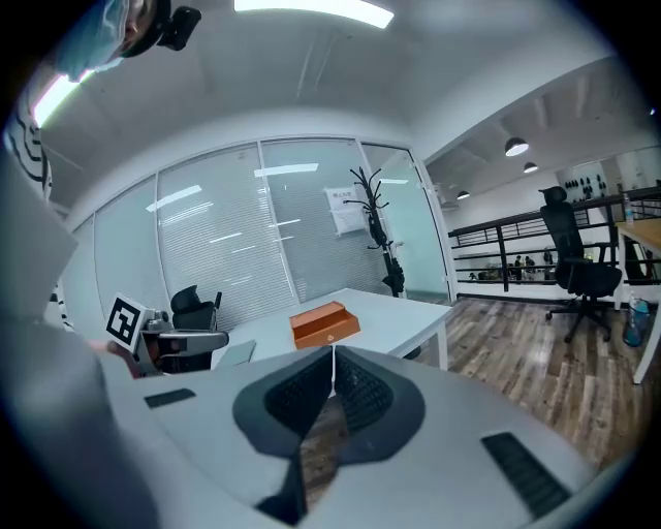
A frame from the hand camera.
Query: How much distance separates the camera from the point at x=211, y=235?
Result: 1.114 m
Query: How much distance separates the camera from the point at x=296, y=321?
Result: 0.658 m
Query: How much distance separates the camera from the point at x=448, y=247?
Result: 1.916 m
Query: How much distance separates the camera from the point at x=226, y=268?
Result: 1.145 m
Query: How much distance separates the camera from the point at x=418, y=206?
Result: 1.876 m
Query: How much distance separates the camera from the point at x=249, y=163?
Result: 1.222 m
